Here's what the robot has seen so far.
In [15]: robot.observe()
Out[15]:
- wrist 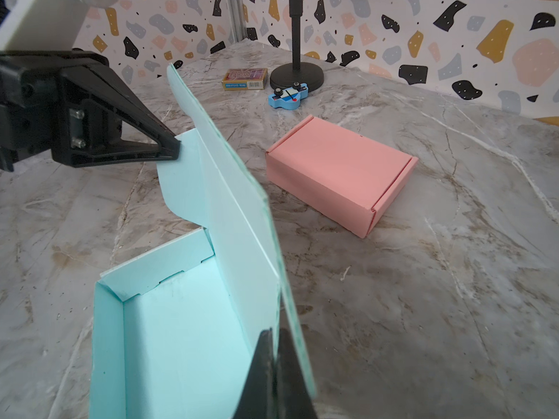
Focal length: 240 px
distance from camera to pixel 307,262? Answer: Around 25.7 centimeters
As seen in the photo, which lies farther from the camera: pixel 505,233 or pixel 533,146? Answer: Pixel 533,146
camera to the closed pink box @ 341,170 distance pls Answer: Around 27.8 centimeters
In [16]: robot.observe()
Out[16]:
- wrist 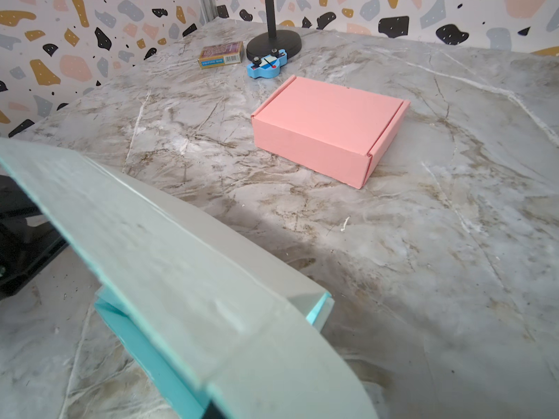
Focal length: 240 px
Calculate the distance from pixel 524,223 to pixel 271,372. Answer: Around 27.3 centimeters
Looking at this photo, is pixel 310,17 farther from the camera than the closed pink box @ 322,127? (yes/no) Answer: Yes
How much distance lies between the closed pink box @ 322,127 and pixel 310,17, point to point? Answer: Around 45.2 centimeters
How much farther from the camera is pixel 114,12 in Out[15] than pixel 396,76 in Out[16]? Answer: 14.3 centimeters
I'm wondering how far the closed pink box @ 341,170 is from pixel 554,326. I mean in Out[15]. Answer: Around 21.7 centimeters
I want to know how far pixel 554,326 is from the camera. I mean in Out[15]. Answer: Around 20.9 centimeters
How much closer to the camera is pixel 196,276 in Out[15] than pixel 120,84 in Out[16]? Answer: 24.2 centimeters
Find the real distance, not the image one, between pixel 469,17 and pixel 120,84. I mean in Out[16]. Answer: Around 67.4 centimeters
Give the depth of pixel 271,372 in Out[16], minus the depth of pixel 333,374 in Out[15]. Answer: -13.5 centimeters
